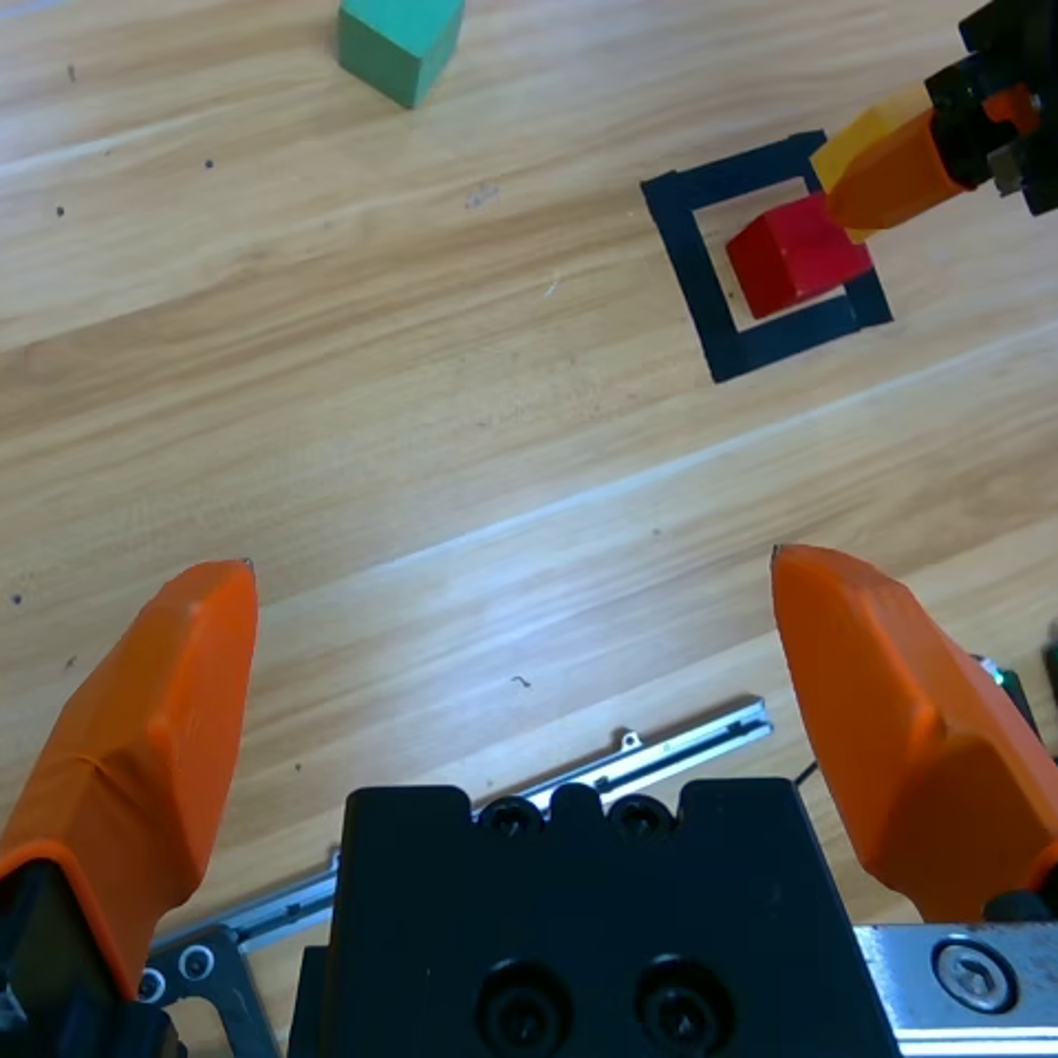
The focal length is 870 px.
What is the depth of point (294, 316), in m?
0.384
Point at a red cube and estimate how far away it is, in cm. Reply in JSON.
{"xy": [796, 254], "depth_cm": 38.0}
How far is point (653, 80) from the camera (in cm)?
41.7
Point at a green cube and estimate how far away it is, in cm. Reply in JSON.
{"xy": [393, 42], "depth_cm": 35.9}
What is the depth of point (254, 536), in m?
0.375
